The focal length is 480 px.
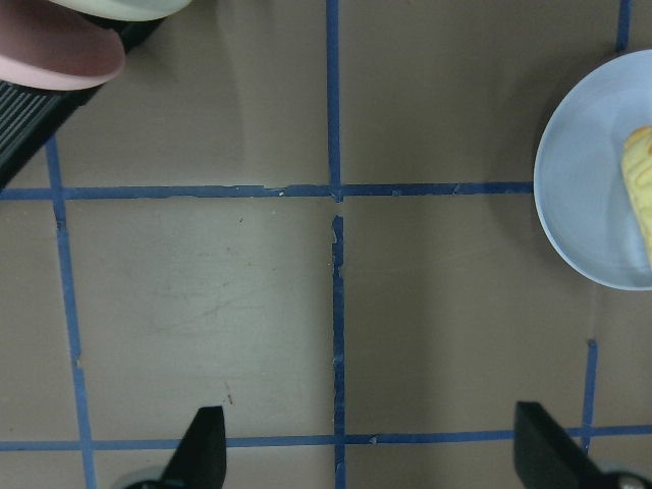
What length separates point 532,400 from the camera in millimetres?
464

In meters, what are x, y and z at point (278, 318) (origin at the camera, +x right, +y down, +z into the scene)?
(-0.051, 0.069, 0.437)

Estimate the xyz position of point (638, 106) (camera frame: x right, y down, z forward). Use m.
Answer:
(0.258, -0.116, 0.403)

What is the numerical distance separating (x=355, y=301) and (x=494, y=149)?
0.18m

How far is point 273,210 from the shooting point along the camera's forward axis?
0.41 m

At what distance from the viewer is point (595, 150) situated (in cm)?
41.0

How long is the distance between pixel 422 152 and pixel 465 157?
0.124 ft

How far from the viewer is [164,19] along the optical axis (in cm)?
37.5

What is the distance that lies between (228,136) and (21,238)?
0.20 m

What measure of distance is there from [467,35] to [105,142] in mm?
311

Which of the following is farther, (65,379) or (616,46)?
(65,379)

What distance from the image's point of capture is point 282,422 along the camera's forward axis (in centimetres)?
46.1

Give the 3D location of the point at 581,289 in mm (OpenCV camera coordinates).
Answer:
(229, 43, 441)

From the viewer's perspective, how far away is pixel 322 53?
0.39 metres

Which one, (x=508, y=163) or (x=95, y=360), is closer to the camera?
(x=508, y=163)

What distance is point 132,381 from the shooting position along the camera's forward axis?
446 mm

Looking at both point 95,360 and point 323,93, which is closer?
point 323,93

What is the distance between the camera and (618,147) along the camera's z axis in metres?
0.41

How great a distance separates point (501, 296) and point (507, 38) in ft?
0.73

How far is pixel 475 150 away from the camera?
1.344 feet

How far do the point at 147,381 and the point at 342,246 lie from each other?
22.4 cm
